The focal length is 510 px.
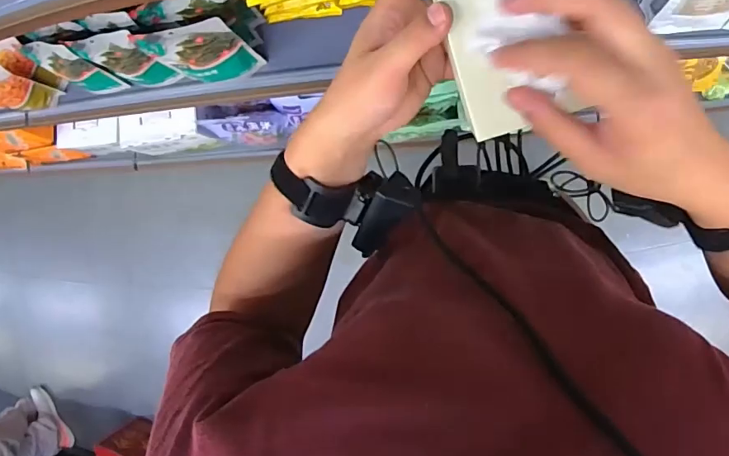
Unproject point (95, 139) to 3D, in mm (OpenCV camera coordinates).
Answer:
(-752, -184, 1244)

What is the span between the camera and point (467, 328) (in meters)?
0.279

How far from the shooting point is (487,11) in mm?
232

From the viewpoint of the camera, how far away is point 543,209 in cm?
51.4

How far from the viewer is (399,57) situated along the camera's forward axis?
0.275m

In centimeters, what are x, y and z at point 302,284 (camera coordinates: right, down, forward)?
(-5.0, 4.6, 40.5)

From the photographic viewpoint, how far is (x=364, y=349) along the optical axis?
0.273 m

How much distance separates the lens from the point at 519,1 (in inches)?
8.40

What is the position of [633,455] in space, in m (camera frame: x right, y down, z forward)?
(0.104, 0.106, 0.183)

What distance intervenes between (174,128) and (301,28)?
531mm

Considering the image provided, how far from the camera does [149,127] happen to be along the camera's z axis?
1.227m

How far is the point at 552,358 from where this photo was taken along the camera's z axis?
0.248m

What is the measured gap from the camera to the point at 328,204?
14.75 inches

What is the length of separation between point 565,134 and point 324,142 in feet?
0.531
